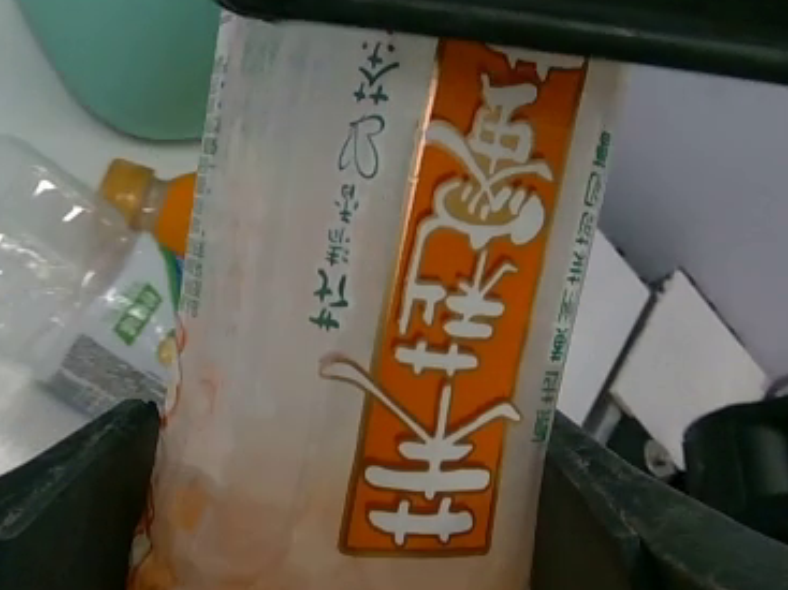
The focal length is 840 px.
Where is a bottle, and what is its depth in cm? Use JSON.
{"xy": [13, 252], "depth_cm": 30.0}
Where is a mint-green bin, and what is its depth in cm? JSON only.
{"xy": [129, 37], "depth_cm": 37.7}
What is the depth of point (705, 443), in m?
0.428
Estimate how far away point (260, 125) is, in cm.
10.3
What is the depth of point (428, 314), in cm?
10.1
